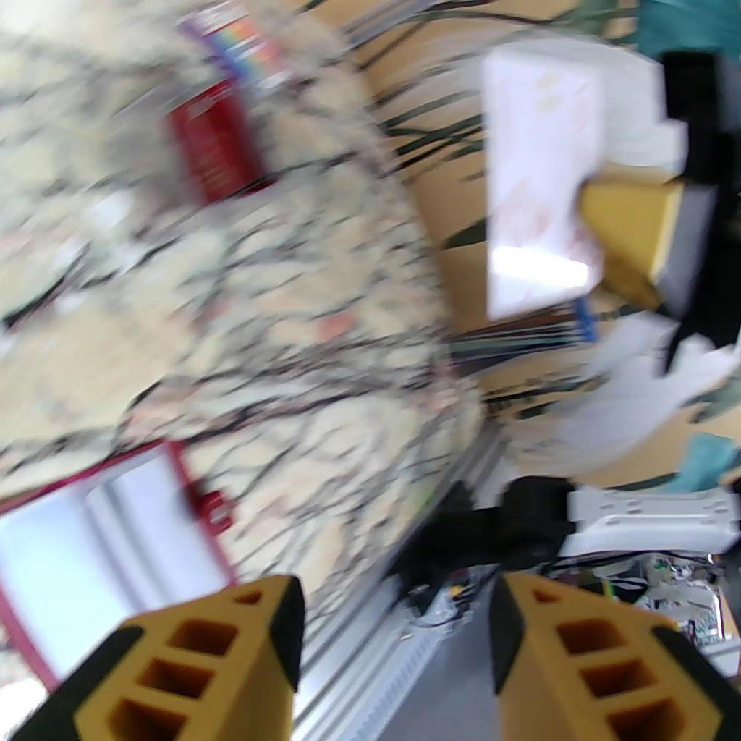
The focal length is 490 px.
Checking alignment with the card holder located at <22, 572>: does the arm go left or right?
left

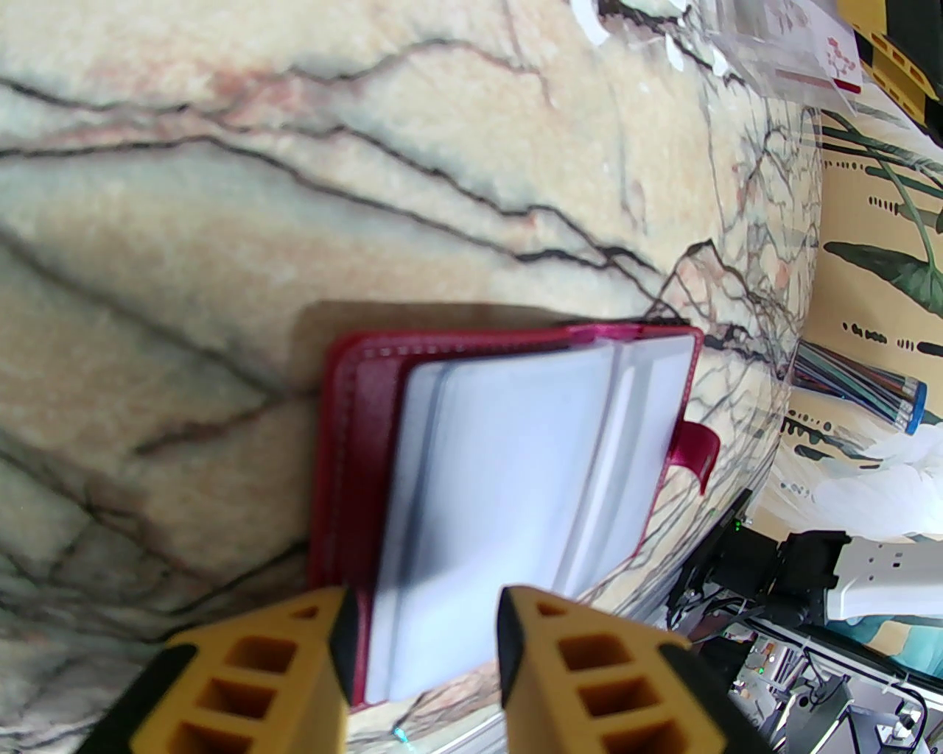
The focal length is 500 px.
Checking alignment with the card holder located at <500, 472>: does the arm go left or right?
right

